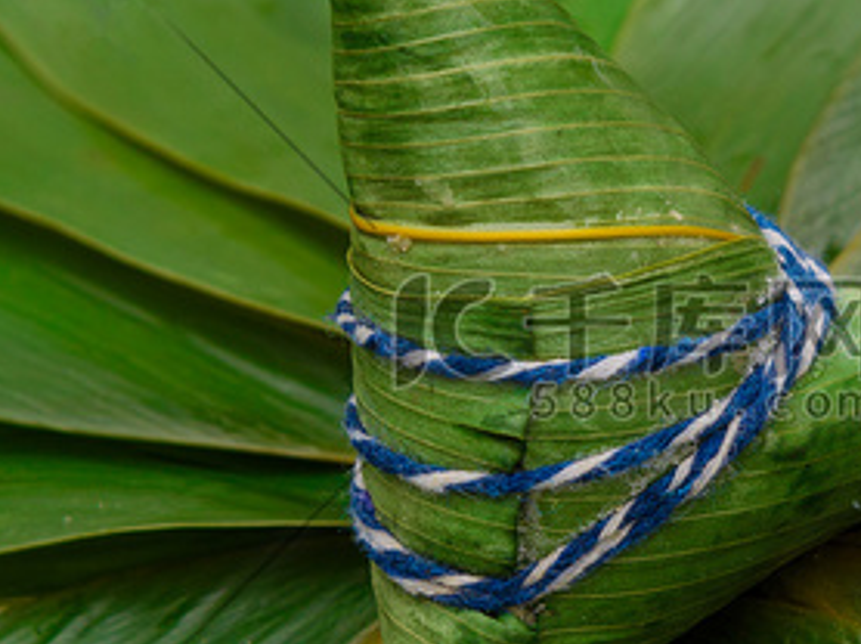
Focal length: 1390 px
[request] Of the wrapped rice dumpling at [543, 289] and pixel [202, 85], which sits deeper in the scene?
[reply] pixel [202, 85]
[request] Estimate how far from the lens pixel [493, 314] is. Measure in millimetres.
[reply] 148
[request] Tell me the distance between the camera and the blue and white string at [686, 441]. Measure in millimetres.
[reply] 150
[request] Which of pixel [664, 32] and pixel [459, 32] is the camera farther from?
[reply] pixel [664, 32]
